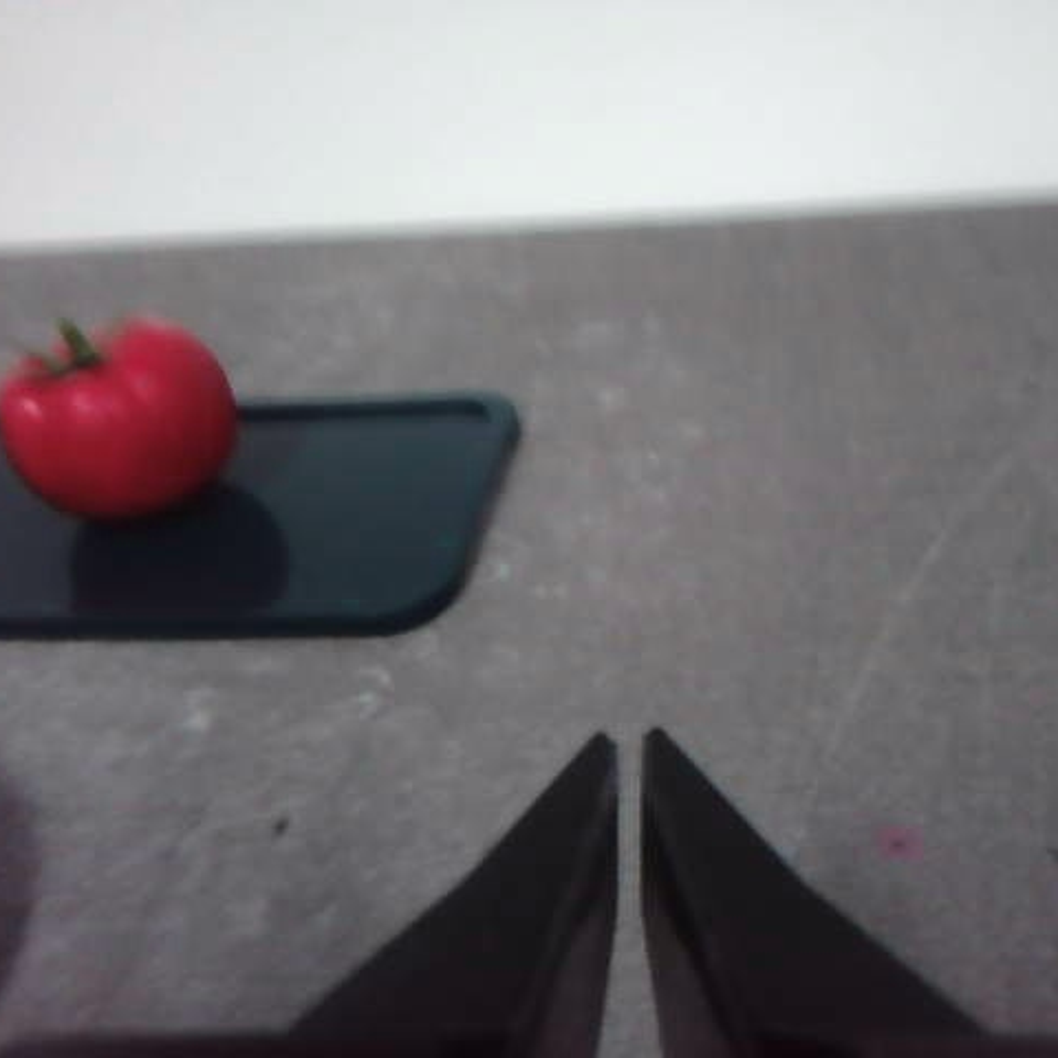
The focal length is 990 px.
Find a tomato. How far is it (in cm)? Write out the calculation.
Position in the image: (115, 417)
Endpoints: (111, 331), (121, 516)
Apparent span = sqrt((121 - 111)^2 + (516 - 331)^2) = 185 px
True span ≈ 6.8 cm
Depth = focal length * true span / apparent span = 990 * 6.8 / 185 = 36.4 cm
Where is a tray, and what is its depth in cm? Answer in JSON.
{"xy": [342, 530], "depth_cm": 37.4}
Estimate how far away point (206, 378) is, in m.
0.379
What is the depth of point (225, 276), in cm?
63.7
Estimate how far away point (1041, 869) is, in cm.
23.8
